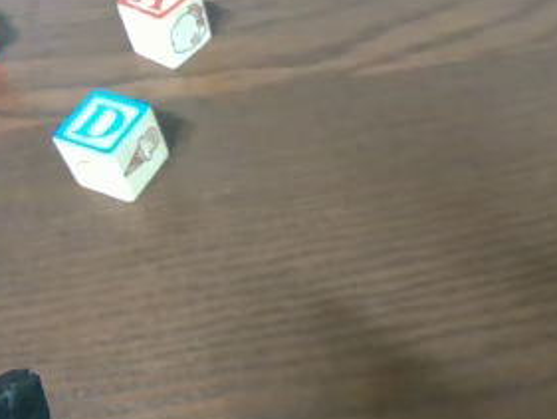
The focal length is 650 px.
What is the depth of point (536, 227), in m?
0.26
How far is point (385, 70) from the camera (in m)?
0.32
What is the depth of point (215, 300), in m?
0.24
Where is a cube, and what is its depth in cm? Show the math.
Pixel: (108, 138)
Opposite edges: (77, 110), (150, 177)
Size in the image = sqrt((150 - 77)**2 + (177 - 110)**2) = 99 px
Physical size ~ 3.9 cm
Depth = focal length * physical size / size in the image = 650 * 3.9 / 99 = 25.6 cm
